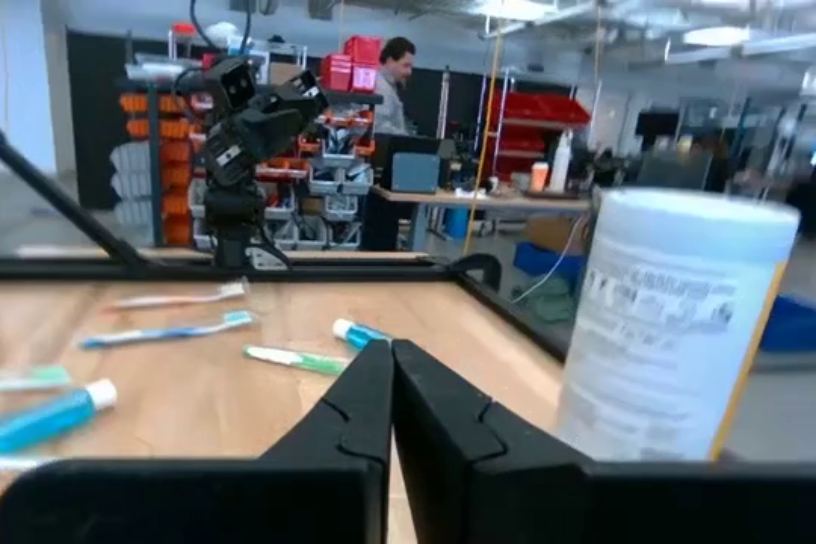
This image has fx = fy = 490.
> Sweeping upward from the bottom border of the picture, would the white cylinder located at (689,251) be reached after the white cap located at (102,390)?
yes
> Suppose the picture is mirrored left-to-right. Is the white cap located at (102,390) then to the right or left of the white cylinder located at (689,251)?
right
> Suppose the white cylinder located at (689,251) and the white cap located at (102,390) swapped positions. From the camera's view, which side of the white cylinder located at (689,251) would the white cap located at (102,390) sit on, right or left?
right
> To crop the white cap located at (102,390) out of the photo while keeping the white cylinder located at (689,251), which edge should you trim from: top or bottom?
bottom
